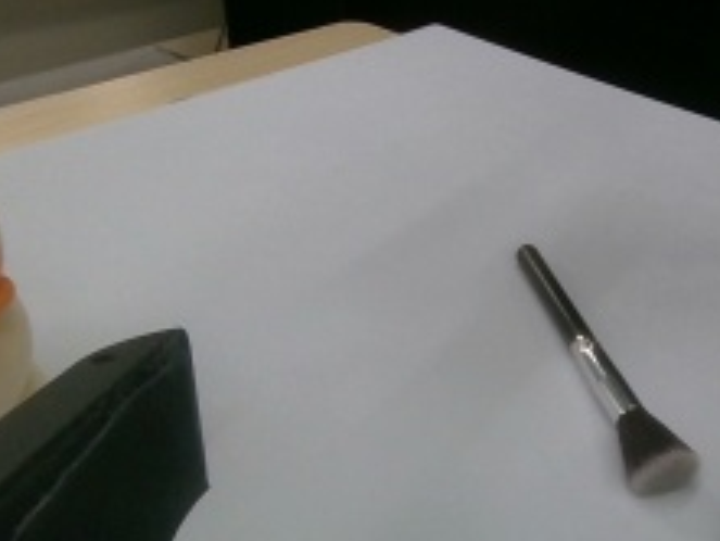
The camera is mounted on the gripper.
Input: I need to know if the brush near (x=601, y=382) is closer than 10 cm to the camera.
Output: No
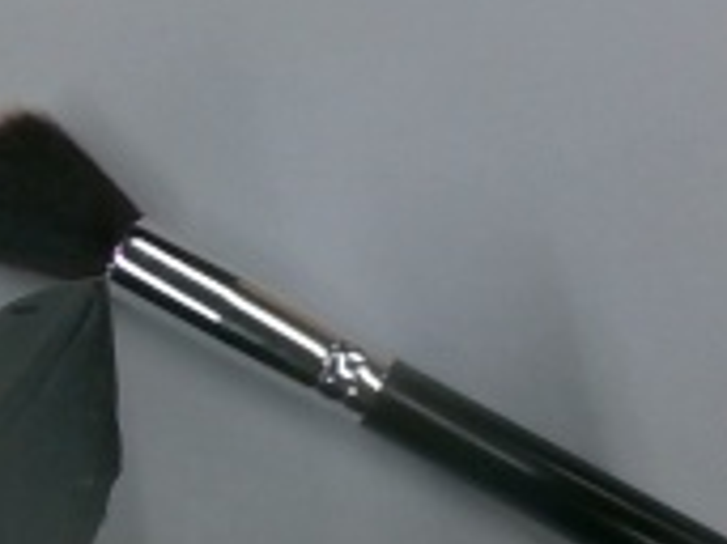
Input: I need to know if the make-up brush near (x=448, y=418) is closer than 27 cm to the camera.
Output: Yes
